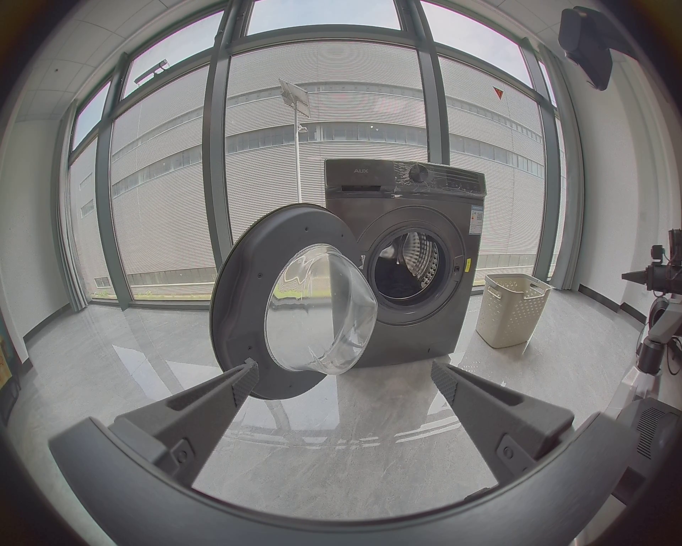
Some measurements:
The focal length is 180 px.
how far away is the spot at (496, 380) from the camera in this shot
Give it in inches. Around 23.7 inches.
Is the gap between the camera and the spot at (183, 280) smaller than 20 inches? No.
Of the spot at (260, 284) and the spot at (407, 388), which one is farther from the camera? The spot at (407, 388).
